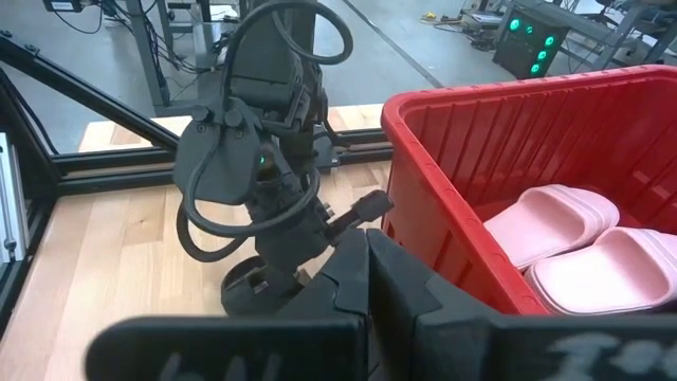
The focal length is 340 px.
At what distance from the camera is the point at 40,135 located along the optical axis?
0.469m

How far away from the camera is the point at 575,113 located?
471 mm

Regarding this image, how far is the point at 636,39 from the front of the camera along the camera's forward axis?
311.6cm

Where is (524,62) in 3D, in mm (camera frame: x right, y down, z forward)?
(1729, -1205, 3230)

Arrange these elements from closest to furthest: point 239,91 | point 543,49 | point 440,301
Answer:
1. point 440,301
2. point 239,91
3. point 543,49

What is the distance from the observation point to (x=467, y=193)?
0.505 meters

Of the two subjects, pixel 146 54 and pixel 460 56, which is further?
pixel 460 56

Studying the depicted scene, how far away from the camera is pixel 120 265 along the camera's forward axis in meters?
0.422

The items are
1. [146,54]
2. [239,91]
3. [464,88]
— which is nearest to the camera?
[239,91]

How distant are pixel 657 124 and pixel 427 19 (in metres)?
4.336

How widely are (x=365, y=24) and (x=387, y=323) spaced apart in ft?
13.960

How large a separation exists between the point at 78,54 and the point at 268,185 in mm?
2974

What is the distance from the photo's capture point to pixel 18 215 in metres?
0.413

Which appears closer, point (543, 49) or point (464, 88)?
point (464, 88)

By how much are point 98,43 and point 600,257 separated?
327.6cm

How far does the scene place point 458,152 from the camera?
1.485 feet

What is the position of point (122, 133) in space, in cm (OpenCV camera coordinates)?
(-37.9, -9.9, 59.5)

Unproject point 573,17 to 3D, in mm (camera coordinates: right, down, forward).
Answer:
(2024, -1505, 2968)

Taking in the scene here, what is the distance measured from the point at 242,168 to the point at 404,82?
9.381 ft

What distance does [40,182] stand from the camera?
458mm

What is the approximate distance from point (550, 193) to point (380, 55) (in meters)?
3.082

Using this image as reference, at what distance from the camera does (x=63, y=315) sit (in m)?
0.370

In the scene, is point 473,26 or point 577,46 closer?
point 577,46
